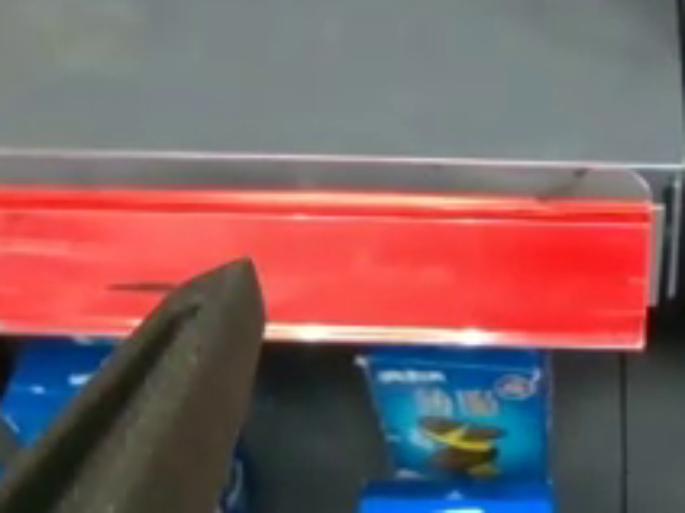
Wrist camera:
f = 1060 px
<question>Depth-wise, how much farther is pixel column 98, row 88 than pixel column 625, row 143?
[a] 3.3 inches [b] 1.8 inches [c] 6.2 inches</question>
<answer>b</answer>
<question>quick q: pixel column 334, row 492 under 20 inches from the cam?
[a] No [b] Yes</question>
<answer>a</answer>
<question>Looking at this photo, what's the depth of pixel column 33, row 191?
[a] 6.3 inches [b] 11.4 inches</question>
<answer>b</answer>
